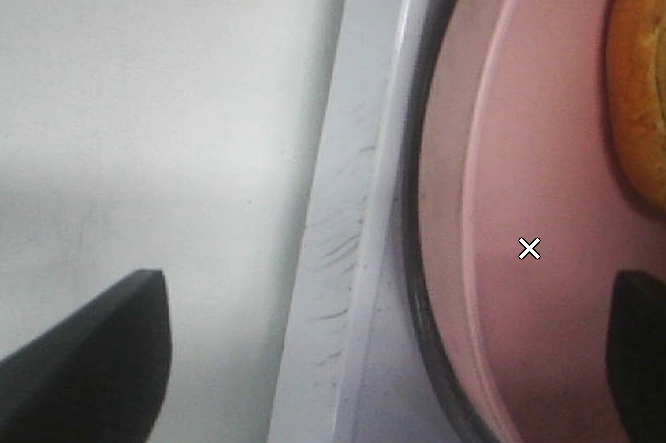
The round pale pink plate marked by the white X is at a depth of 20.0 cm.
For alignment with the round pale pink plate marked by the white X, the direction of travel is right.
